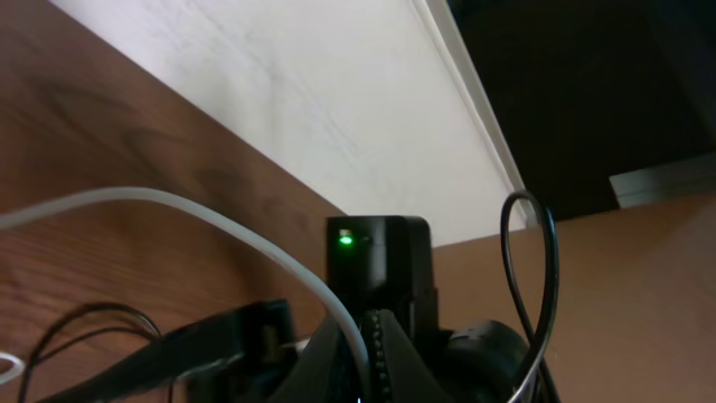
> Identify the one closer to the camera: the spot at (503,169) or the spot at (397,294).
The spot at (397,294)
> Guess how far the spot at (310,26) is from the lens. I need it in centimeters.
43.2 centimeters
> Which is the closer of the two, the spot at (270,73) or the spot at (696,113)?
The spot at (270,73)
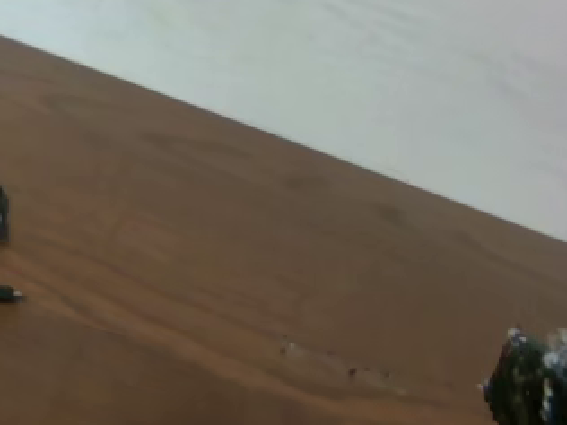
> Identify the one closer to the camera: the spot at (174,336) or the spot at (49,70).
The spot at (174,336)
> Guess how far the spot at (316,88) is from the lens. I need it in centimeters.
60.0 centimeters
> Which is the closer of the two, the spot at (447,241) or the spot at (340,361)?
The spot at (340,361)
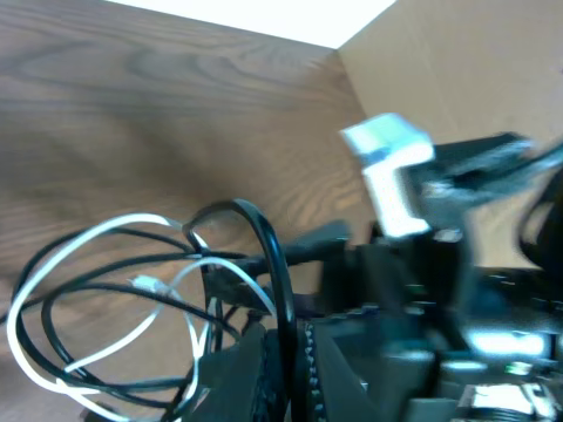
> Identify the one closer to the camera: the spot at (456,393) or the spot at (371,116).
The spot at (456,393)
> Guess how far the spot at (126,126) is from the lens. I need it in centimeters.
42.9 centimeters
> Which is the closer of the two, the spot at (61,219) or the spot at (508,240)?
The spot at (61,219)
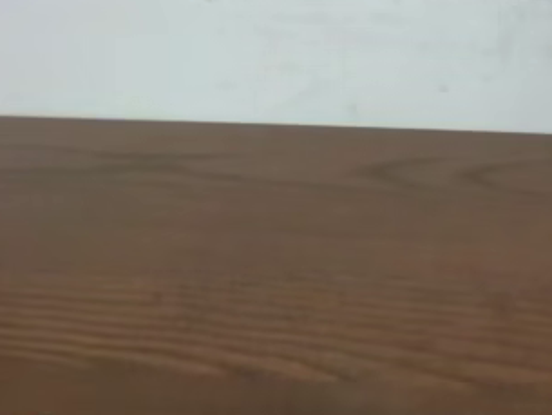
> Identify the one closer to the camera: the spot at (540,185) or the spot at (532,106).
The spot at (540,185)
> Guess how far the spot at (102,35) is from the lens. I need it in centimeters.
62.1 centimeters
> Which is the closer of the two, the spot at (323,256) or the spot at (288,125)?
The spot at (323,256)
